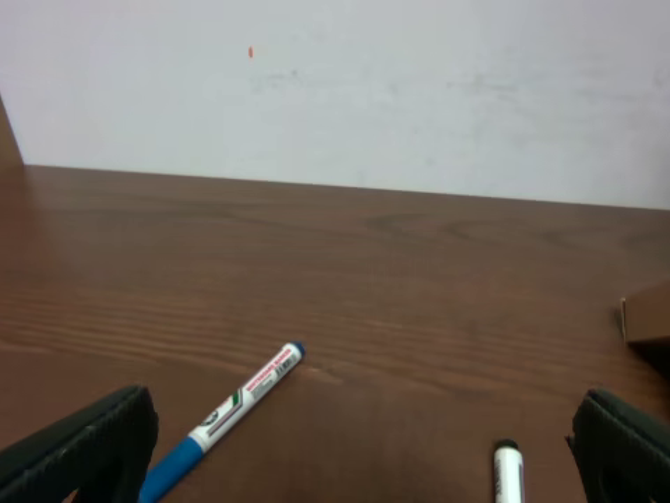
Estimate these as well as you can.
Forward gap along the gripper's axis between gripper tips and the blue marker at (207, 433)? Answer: ~12.3 centimetres
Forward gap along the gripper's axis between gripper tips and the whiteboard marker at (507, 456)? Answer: ~11.0 centimetres
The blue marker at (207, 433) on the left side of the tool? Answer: Yes
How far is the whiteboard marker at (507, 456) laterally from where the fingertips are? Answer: Right by 8.4 centimetres
